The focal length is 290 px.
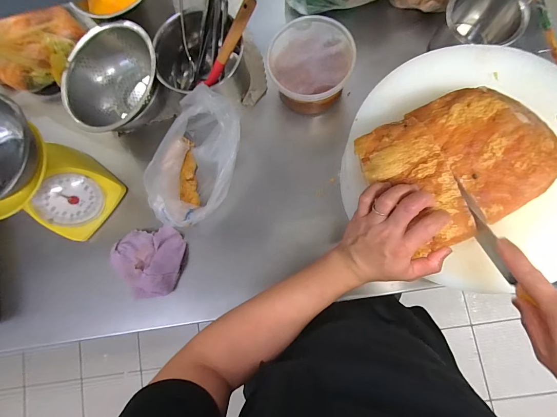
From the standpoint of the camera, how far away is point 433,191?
34.6cm

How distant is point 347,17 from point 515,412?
158.3 cm

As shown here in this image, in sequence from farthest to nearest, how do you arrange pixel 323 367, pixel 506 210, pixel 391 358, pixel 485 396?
pixel 485 396 > pixel 506 210 > pixel 391 358 > pixel 323 367

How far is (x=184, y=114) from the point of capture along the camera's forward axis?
0.484 m

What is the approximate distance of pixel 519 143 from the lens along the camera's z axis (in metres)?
0.337

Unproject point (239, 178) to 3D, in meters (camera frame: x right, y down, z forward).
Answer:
(-0.080, -0.062, 0.579)

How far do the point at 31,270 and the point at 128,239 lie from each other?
26.4cm

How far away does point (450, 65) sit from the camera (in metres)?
0.428

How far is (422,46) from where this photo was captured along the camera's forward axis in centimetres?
59.6

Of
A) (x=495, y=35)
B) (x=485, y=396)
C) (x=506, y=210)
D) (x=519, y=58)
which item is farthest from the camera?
(x=485, y=396)

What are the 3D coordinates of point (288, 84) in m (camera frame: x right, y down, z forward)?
(0.018, -0.223, 0.515)

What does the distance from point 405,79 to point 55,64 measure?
0.619 meters

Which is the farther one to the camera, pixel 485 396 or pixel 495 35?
pixel 485 396

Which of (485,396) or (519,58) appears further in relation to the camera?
(485,396)

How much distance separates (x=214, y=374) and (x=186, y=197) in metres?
0.306

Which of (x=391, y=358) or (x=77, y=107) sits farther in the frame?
(x=77, y=107)

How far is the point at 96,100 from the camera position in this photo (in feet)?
1.840

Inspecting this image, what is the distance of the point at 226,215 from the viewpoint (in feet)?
1.922

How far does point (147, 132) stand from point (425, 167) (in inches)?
21.34

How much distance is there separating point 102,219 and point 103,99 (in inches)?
9.40

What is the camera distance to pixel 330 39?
0.479m

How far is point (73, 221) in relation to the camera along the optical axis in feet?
1.786

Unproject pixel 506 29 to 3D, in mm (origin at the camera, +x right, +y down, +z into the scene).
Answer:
(386, -304, 484)
